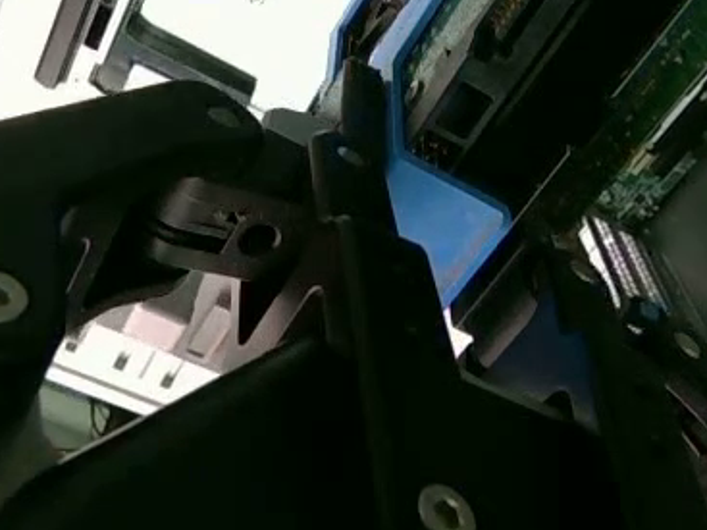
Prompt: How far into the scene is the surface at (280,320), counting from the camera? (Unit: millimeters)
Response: ~105 millimeters

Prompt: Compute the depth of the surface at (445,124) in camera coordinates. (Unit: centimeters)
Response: ~13.9 centimeters

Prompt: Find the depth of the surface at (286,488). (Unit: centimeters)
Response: ~7.2 centimeters

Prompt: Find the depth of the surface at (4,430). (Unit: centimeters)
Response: ~7.3 centimeters

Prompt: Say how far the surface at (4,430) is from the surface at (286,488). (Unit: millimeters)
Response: ~27 millimeters

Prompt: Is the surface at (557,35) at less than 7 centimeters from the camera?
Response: no

